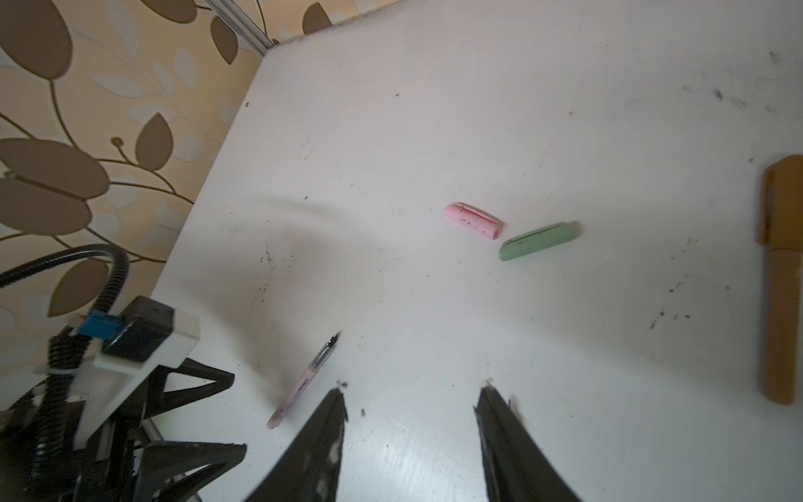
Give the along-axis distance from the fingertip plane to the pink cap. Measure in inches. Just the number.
7.4
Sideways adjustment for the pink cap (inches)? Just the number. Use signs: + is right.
2.2
